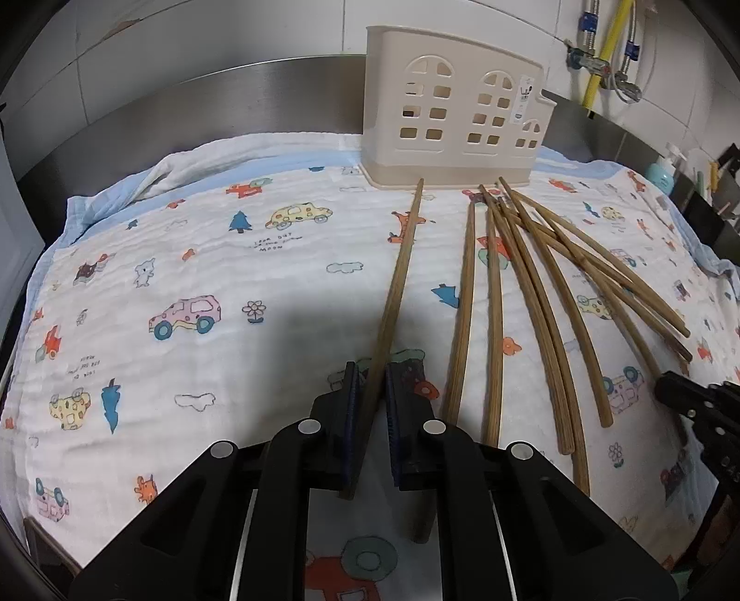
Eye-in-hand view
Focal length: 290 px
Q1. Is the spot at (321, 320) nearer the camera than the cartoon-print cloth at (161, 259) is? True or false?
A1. True.

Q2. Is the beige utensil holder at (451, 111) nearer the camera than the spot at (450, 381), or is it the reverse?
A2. The spot at (450, 381).

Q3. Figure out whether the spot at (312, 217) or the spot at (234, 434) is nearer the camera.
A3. The spot at (234, 434).

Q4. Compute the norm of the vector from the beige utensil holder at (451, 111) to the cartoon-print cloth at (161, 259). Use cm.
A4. Around 25.1 centimeters.

